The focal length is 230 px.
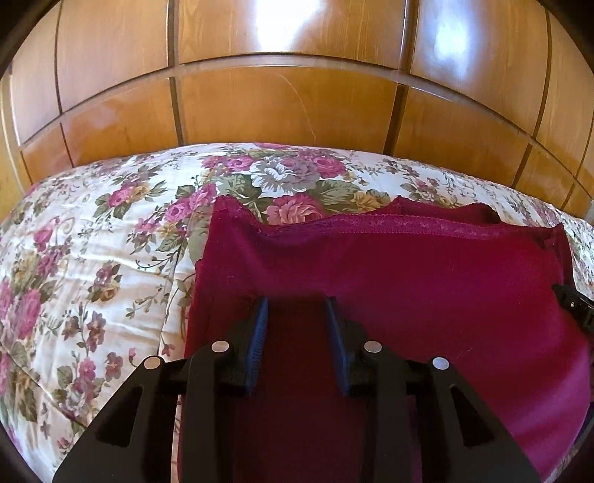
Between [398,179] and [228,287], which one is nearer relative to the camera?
[228,287]

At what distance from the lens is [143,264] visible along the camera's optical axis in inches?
5.91

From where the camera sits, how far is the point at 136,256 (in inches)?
6.08

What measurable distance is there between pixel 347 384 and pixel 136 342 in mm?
127

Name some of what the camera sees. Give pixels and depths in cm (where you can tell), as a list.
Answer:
- red garment (426,282): 13.1 cm
- floral bedspread (92,260)

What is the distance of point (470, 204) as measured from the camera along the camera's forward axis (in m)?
0.197

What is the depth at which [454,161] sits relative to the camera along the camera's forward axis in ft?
1.189

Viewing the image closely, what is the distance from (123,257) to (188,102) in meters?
0.314

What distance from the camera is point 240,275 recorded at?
0.429 feet

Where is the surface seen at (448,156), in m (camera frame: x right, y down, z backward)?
(0.302, -0.183, -0.358)

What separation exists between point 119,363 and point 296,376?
0.362 ft

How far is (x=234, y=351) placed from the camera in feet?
0.249

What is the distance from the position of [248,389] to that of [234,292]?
6.9 cm

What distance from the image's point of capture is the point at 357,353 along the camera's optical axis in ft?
0.253

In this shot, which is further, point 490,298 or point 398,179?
point 398,179

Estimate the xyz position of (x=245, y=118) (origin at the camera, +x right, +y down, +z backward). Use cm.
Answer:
(-8.9, -22.3, -34.1)

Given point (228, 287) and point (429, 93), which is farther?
point (429, 93)

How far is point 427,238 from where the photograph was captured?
0.479 feet
